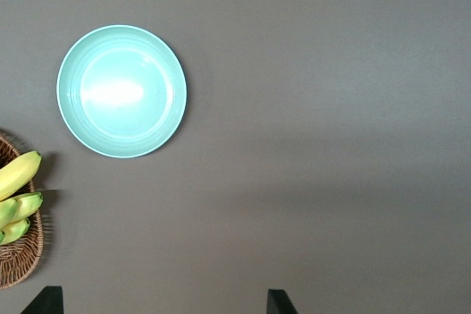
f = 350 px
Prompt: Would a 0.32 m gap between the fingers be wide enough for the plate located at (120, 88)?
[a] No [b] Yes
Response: [b] Yes

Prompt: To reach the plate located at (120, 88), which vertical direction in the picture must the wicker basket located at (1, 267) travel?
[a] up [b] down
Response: [a] up

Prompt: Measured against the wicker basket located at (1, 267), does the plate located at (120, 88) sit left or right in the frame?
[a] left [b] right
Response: [b] right

